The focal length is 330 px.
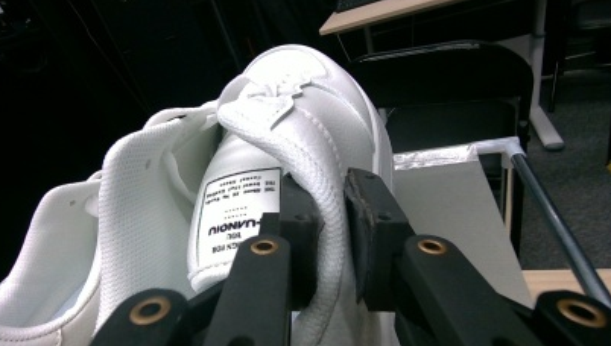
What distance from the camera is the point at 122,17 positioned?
4.312 feet

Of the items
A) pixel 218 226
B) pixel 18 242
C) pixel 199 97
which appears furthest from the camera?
pixel 199 97

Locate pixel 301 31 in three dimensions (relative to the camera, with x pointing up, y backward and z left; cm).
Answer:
(83.6, -193.6, 2.3)

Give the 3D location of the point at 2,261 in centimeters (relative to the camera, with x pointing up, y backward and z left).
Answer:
(-30.3, -109.8, 103.3)

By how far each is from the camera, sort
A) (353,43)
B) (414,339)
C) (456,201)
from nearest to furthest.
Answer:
(414,339)
(456,201)
(353,43)

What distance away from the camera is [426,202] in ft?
0.843

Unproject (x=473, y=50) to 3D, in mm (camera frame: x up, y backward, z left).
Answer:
(249, -673, -341)

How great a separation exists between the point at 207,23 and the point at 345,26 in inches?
27.62

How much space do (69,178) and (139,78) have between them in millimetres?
506

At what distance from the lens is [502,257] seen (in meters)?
0.201

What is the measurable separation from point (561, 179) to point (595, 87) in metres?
0.814

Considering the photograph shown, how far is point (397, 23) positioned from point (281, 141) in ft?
6.123

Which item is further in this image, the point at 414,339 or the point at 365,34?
the point at 365,34

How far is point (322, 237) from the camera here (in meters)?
0.085

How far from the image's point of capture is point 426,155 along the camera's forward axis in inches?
11.79

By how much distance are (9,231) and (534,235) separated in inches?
70.91

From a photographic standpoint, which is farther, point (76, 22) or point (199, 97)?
point (199, 97)

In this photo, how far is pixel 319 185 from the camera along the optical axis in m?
0.089

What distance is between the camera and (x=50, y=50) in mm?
1204

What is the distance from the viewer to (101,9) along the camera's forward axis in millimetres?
1261

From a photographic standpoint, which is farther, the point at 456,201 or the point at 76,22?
the point at 76,22

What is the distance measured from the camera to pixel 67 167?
1.319 meters

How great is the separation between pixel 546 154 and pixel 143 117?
178.2 centimetres
